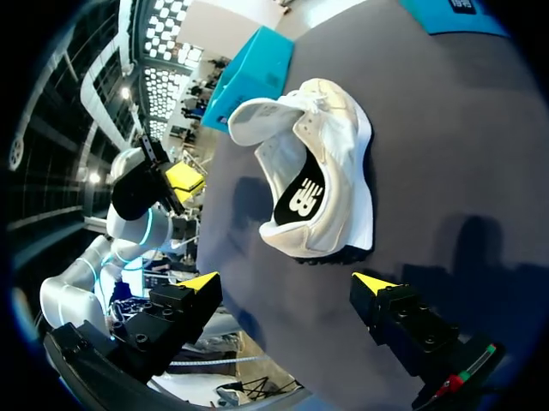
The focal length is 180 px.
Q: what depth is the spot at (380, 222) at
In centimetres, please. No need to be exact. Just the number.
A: 19
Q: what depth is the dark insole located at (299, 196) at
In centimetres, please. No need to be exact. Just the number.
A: 20
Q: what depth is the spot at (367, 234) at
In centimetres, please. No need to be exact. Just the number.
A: 19
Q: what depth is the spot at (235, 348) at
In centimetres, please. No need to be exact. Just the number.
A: 193
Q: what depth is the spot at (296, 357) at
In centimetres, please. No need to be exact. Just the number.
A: 25
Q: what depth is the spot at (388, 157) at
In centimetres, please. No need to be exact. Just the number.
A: 19
